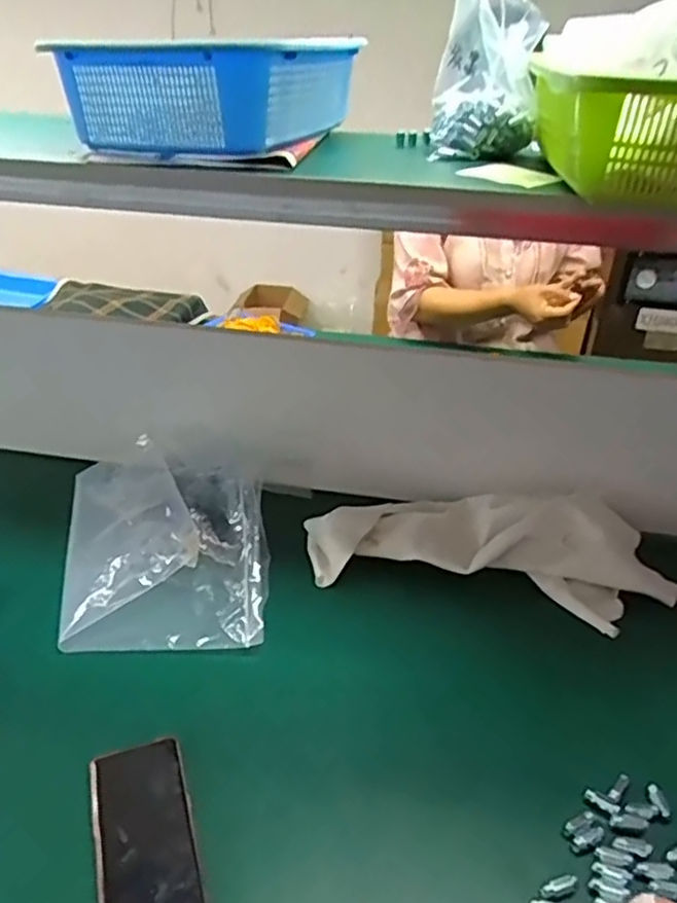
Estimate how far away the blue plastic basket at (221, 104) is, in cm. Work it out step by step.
Edges: (36, 48), (366, 44)
True size ≈ 32.5 cm
Apparent size = √((366 - 36)² + (48 - 44)²) = 330 px
Focal length ≈ 690 px
Depth = focal length × true size / apparent size = 690 × 32.5 / 330 = 68.0 cm
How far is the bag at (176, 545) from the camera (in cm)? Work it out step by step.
Edges: (65, 557), (270, 558)
True size ≈ 24.4 cm
Apparent size = √((270 - 65)² + (558 - 557)²) = 205 px
Depth = focal length × true size / apparent size = 690 × 24.4 / 205 = 82.1 cm
